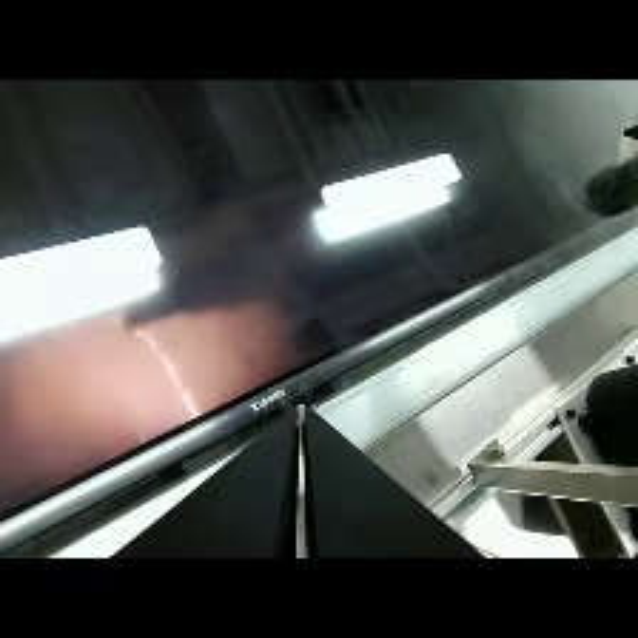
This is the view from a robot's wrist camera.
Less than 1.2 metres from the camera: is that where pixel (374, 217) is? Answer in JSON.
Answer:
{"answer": true}
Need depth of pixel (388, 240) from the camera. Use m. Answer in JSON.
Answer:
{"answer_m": 0.520}
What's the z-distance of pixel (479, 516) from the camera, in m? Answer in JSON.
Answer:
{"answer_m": 0.477}
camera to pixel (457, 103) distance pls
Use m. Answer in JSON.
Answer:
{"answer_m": 0.633}
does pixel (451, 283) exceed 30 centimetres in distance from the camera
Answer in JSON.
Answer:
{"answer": true}
